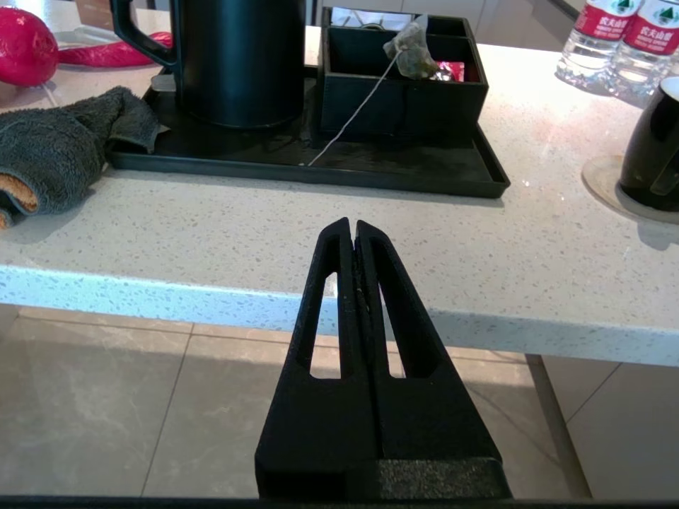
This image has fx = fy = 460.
How far from the camera would you say the grey-green tea bag located at column 412, row 52 is?
A) 0.435 m B) 0.834 m C) 0.118 m D) 0.227 m
=> A) 0.435 m
Let me know the depth of the surface at column 114, row 358.
A) 1.219 m B) 0.724 m C) 0.430 m
=> A) 1.219 m
depth from camera for the matte black kettle located at column 241, row 59
A) 0.423 m B) 0.852 m C) 0.210 m D) 0.104 m
=> A) 0.423 m
I need the actual distance from the grey-green tea bag located at column 412, row 52 to the matte black kettle located at column 241, row 59, not the on-screen one.
A) 0.089 m B) 0.160 m
=> B) 0.160 m
Please compare the surface at column 143, row 369 and the surface at column 80, row 466 and say which is nearer to the camera.
A) the surface at column 143, row 369 B) the surface at column 80, row 466
=> B) the surface at column 80, row 466
What distance separates the surface at column 529, row 54 from the camera?
A) 0.336 m B) 0.153 m C) 0.735 m
=> C) 0.735 m
I want to know how far the surface at column 545, row 428 is from the camera.
A) 2.732 m B) 0.800 m C) 1.204 m D) 1.814 m
=> C) 1.204 m
